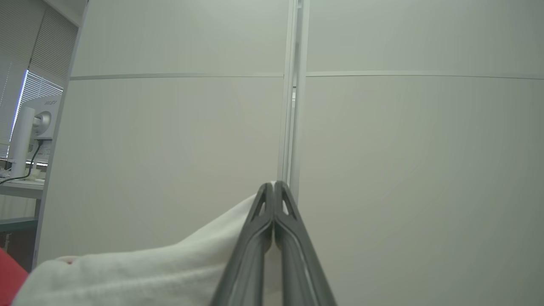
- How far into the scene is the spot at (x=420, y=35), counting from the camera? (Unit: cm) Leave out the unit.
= 72.4
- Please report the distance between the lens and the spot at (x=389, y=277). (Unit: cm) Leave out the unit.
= 63.0
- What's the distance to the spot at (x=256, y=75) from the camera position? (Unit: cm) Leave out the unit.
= 80.7
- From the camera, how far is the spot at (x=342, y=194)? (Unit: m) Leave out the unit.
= 0.690
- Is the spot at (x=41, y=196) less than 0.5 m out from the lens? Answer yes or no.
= no
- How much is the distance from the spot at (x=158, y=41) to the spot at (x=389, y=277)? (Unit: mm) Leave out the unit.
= 1261
